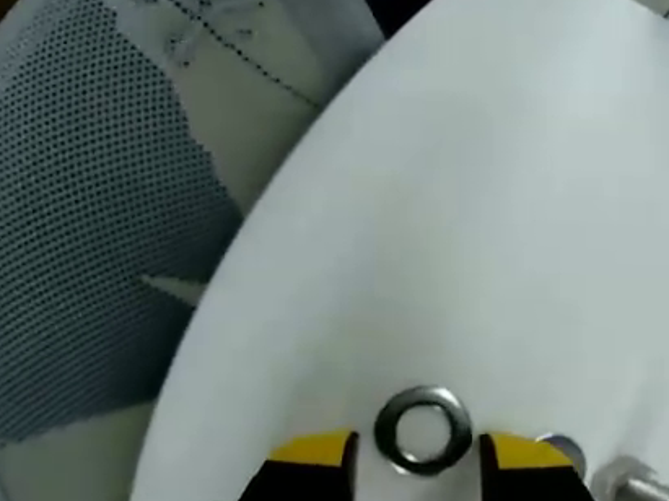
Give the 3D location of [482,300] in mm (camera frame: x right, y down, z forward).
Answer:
(58, 19, 125)

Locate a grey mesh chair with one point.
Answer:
(54, 213)

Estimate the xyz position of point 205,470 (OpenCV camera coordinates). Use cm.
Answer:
(-6.4, 9.5, 12.5)

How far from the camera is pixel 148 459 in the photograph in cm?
13.3

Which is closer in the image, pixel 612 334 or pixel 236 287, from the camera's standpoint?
pixel 612 334

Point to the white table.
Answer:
(573, 165)

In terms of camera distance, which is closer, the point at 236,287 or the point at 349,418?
the point at 349,418

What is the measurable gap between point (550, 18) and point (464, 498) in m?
0.311

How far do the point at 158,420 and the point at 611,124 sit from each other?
287 millimetres

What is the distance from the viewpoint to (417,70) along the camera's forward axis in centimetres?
17.7

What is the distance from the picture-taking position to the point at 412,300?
0.132 meters

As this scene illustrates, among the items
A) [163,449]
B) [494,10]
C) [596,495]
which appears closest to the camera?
[596,495]

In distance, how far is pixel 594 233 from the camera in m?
0.122

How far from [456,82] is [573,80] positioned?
0.077 metres

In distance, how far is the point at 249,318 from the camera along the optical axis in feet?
0.476

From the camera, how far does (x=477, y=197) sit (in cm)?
14.1

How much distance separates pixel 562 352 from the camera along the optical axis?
10.9cm

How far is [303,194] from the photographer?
160mm

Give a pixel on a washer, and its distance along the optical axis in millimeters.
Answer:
(425, 430), 113 millimeters

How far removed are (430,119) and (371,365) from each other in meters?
0.121
